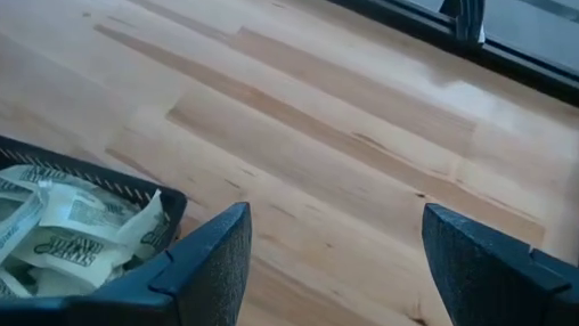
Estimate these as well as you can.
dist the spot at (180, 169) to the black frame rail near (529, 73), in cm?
~30.7 centimetres
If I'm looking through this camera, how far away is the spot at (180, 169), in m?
~0.288 metres
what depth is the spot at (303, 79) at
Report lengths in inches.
~12.7 inches
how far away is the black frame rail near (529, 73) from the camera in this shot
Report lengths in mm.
~311 millimetres
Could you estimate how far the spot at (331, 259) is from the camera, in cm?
~26.2 centimetres
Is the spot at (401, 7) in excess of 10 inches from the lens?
Yes
